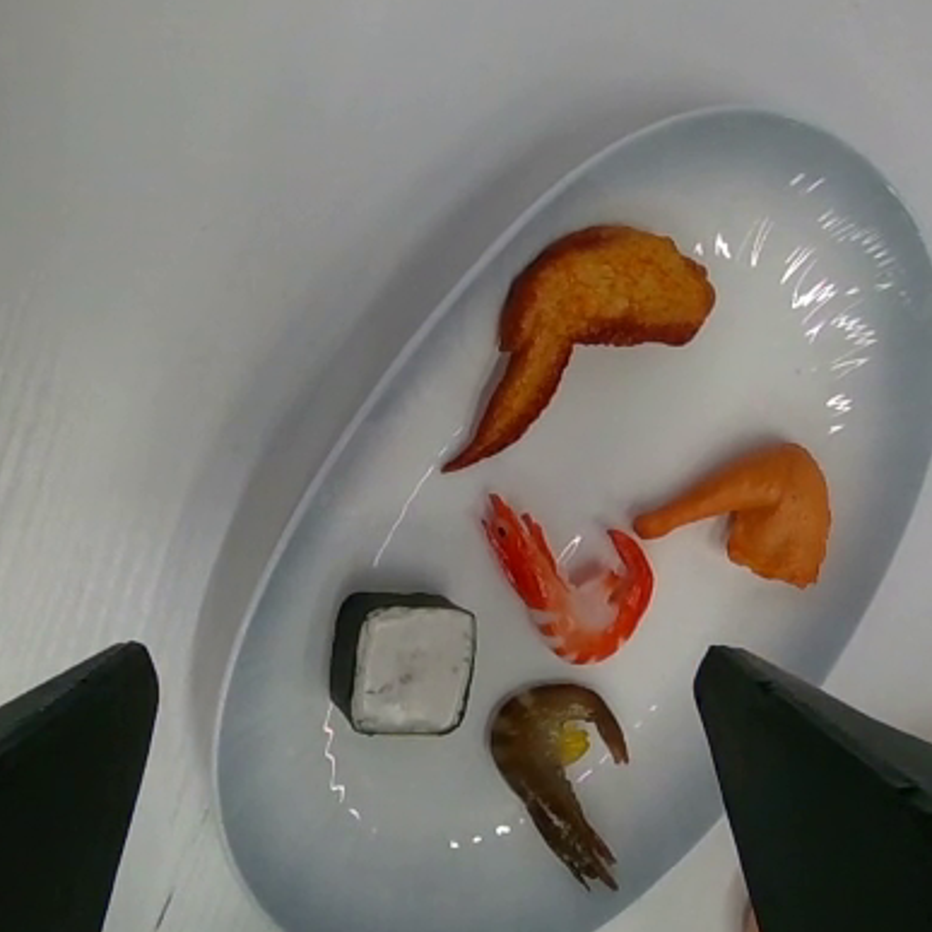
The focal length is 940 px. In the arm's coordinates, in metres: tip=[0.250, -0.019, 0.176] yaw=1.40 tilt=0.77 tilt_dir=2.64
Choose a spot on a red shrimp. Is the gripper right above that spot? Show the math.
Red shrimp: pixel (569, 629)
Going straight down, the gripper lands at: (297, 544)
Gap right in the picture ~ 0.095 m
Gap up in the picture ~ -0.034 m
Picture right, in the arm's axes = (cos(yaw), sin(yaw)) = (cos(1.40), sin(1.40)) = (0.170, 0.985)
Picture up, in the arm's axes = (-sin(yaw), cos(yaw)) = (-0.985, 0.170)
Move = gap right * picture right + gap up * picture up = 0.095 * (0.170, 0.985) + (-0.034) * (-0.985, 0.170) = (0.050, 0.088) m
Goal = tip + move = (0.250, -0.019) + (0.050, 0.088) = (0.300, 0.069) m
Distance to move = sqrt(0.050**2 + 0.088**2) = 0.101 m
Lined up (within 0.02 m)? 0.101 >= 0.02, so no
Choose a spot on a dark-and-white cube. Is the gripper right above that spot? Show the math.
Dark-and-white cube: pixel (405, 663)
Going straight down, the gripper lands at: (297, 544)
Gap right in the picture ~ 0.032 m
Gap up in the picture ~ -0.037 m
Picture right, in the arm's axes = (cos(yaw), sin(yaw)) = (cos(1.40), sin(1.40)) = (0.170, 0.985)
Picture up, in the arm's axes = (-sin(yaw), cos(yaw)) = (-0.985, 0.170)
Move = gap right * picture right + gap up * picture up = 0.032 * (0.170, 0.985) + (-0.037) * (-0.985, 0.170) = (0.042, 0.025) m
Goal = tip + move = (0.250, -0.019) + (0.042, 0.025) = (0.292, 0.006) m
Distance to move = sqrt(0.042**2 + 0.025**2) = 0.049 m
Lined up (within 0.02 m)? 0.049 >= 0.02, so no
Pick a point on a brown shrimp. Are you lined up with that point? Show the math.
Brown shrimp: pixel (555, 757)
Going straight down, the gripper lands at: (297, 544)
Gap right in the picture ~ 0.091 m
Gap up in the picture ~ -0.080 m
Picture right, in the arm's axes = (cos(yaw), sin(yaw)) = (cos(1.40), sin(1.40)) = (0.170, 0.985)
Picture up, in the arm's axes = (-sin(yaw), cos(yaw)) = (-0.985, 0.170)
Move = gap right * picture right + gap up * picture up = 0.091 * (0.170, 0.985) + (-0.080) * (-0.985, 0.170) = (0.094, 0.076) m
Goal = tip + move = (0.250, -0.019) + (0.094, 0.076) = (0.344, 0.057) m
Distance to move = sqrt(0.094**2 + 0.076**2) = 0.121 m
Lined up (within 0.02 m)? 0.121 >= 0.02, so no
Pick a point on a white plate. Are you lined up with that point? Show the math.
White plate: pixel (321, 901)
Going straight down, the gripper lands at: (297, 544)
Gap right in the picture ~ 0.006 m
Gap up in the picture ~ -0.116 m
Picture right, in the arm's axes = (cos(yaw), sin(yaw)) = (cos(1.40), sin(1.40)) = (0.170, 0.985)
Picture up, in the arm's axes = (-sin(yaw), cos(yaw)) = (-0.985, 0.170)
Move = gap right * picture right + gap up * picture up = 0.006 * (0.170, 0.985) + (-0.116) * (-0.985, 0.170) = (0.115, -0.014) m
Goal = tip + move = (0.250, -0.019) + (0.115, -0.014) = (0.365, -0.033) m
Distance to move = sqrt(0.115**2 + (-0.014)**2) = 0.116 m
Lined up (within 0.02 m)? 0.116 >= 0.02, so no
